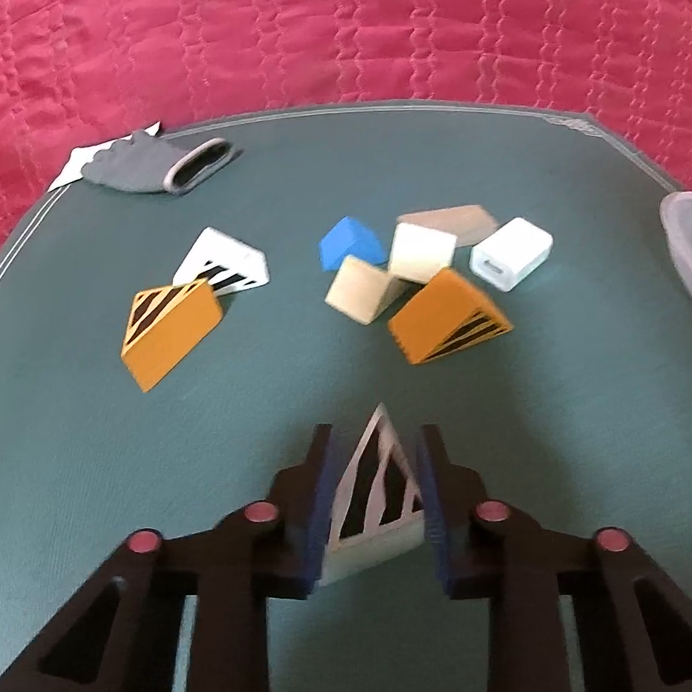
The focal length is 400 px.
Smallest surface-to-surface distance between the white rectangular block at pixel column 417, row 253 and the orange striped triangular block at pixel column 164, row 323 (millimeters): 89 mm
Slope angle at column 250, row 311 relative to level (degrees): 0°
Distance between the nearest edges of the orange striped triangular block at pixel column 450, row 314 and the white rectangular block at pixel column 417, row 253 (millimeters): 10 mm
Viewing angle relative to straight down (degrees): 40°
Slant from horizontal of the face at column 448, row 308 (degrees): 45°
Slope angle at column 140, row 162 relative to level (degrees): 6°
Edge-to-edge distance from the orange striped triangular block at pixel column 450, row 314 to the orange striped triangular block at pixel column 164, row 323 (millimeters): 86 mm
